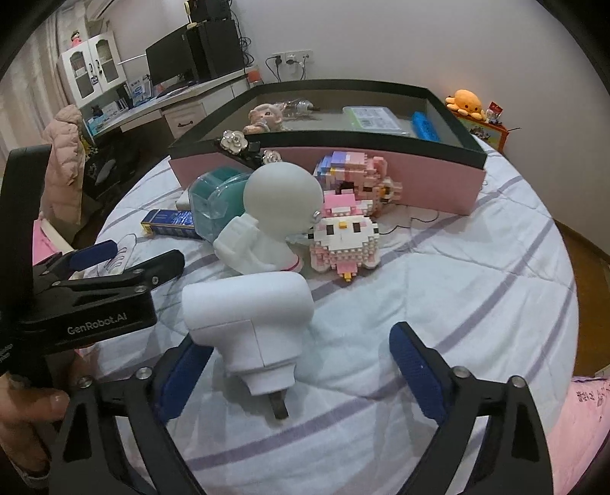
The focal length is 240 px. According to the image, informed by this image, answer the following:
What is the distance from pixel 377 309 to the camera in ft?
0.411

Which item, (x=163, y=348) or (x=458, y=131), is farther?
(x=458, y=131)

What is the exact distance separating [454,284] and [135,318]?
7.11 inches

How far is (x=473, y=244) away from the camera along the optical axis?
0.462 feet

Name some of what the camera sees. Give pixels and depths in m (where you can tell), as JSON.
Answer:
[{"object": "pink-and-white brick-built toy", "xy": [345, 239], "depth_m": 0.131}, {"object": "teal transparent container", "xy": [214, 201]}, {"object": "clear plastic case", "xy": [376, 120]}, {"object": "white plug adapter", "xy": [251, 316], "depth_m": 0.089}, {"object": "blue bar", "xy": [425, 126], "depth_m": 0.233}, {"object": "small plush toy", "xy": [264, 114], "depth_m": 0.233}]

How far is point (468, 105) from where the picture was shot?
2.189 ft

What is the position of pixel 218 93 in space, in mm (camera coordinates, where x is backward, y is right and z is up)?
(-903, -410, 842)

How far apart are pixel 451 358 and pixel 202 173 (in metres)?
0.240

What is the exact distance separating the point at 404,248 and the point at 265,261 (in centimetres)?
9.3

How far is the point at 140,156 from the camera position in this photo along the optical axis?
1.431 meters

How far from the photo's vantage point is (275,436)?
0.090 metres

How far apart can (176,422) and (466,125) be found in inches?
50.14

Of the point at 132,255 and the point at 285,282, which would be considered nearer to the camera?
the point at 285,282

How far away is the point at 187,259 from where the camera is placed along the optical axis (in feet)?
0.539

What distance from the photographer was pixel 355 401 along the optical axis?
97 mm

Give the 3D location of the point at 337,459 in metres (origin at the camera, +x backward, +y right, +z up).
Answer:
(-0.079, 0.018, -0.092)

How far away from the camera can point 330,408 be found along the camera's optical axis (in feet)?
0.316

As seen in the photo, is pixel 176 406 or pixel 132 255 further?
pixel 132 255
